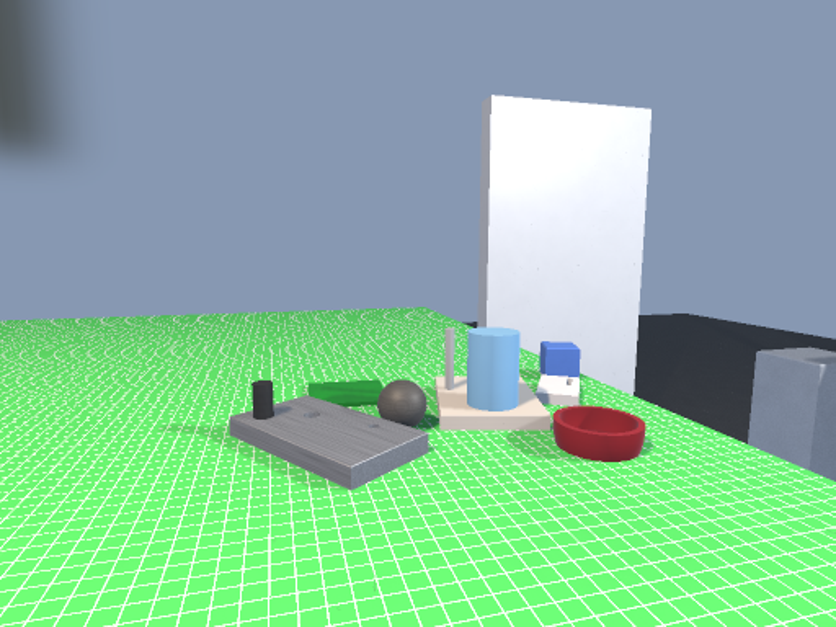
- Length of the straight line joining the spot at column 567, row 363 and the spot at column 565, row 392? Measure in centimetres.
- about 8 cm
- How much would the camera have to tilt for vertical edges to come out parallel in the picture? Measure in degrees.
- about 8°
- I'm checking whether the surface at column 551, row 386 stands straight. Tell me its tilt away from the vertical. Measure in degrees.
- about 89°
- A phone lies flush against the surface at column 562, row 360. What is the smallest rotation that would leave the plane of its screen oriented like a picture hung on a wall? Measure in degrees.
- about 0°
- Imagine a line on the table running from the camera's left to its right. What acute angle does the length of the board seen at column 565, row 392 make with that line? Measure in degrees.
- about 72°
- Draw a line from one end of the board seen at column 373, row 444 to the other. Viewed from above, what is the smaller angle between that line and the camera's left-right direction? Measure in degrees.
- about 40°
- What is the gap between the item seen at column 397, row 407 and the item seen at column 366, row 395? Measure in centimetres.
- about 4 cm
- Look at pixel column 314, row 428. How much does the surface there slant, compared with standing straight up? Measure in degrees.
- about 90°
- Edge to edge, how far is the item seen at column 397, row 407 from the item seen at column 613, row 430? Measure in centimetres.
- about 10 cm
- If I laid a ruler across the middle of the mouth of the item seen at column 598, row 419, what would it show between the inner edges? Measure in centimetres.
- about 6 cm
